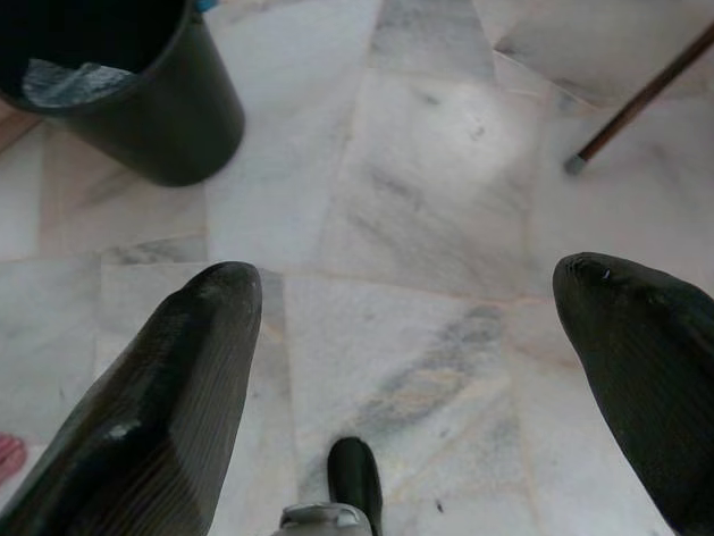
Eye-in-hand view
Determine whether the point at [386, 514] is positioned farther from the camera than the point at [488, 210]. no
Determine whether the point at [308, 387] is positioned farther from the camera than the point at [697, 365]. yes
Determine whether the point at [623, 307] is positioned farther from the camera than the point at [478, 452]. no
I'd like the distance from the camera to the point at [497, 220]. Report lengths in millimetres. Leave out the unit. 740
